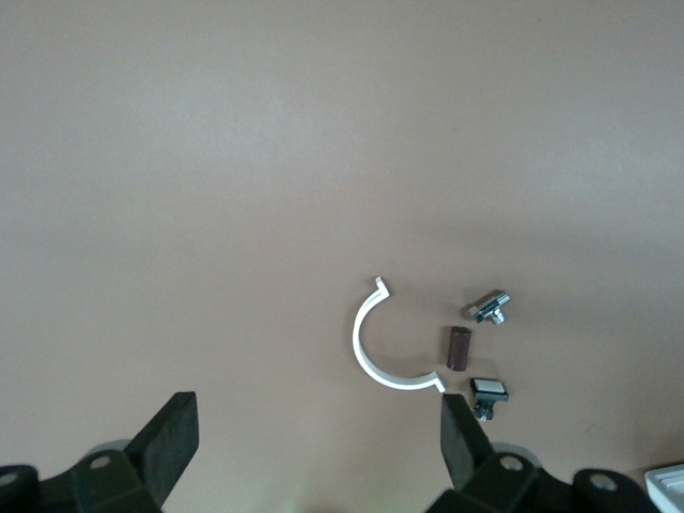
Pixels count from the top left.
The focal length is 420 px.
1. Which is the far one, pixel 359,100 or pixel 92,469? Reply in plain English.
Pixel 359,100 lies farther out.
2. Next: pixel 74,313 or pixel 599,98, which is closer to the camera? Reply in plain English.
Pixel 599,98 is closer.
3. distance camera pixel 512,183
Reply in plain English.
23 inches.
4. Estimate the camera's range to pixel 332,172. Reply in plain English.
Roughly 23 inches.
5. What is the distance between the camera and pixel 435,441? Reply in plain English.
Around 26 inches.
